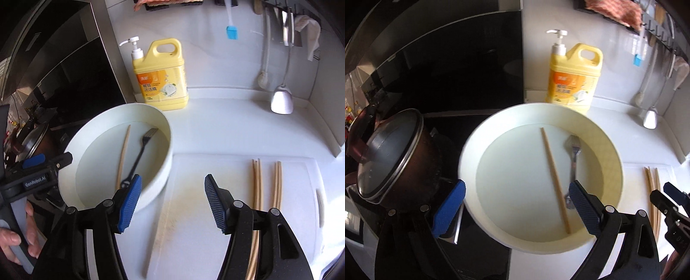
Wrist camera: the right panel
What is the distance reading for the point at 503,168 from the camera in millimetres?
252

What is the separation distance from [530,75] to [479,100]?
0.176m

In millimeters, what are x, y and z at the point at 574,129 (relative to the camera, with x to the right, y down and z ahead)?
(136, -36, 292)

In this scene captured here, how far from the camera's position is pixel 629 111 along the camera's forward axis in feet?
1.273

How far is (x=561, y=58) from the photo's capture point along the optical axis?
248mm

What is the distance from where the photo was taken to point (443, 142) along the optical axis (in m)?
0.273

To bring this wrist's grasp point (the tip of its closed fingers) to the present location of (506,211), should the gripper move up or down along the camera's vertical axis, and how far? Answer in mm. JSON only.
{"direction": "down", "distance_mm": 77}

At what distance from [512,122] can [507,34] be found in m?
0.210

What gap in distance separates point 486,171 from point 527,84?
1.012 feet

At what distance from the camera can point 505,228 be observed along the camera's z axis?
0.599ft

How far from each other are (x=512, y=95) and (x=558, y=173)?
0.784 feet

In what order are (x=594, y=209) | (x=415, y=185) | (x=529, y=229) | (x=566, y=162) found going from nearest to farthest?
(x=594, y=209) < (x=415, y=185) < (x=529, y=229) < (x=566, y=162)

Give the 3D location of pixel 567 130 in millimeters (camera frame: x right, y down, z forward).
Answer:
(121, -34, 306)

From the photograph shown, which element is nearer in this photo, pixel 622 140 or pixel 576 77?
pixel 576 77

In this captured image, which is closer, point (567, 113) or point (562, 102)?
point (567, 113)

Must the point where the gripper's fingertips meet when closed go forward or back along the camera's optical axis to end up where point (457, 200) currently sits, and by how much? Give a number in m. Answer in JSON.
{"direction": "back", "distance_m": 0.041}

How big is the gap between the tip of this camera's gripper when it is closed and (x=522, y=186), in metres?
0.107

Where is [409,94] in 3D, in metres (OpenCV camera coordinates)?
(-0.407, -0.187, 0.349)

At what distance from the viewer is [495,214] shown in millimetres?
197

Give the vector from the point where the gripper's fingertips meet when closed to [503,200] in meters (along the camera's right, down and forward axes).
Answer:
(-0.024, 0.063, 0.083)

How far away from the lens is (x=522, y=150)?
27.8 cm

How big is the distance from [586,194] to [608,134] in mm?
339

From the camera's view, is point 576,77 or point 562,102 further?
point 562,102

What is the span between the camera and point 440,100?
0.372 metres

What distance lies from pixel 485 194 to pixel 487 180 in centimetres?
2.9

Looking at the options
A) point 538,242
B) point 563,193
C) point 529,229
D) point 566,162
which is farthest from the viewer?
point 566,162

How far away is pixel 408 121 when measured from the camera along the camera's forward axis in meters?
0.156
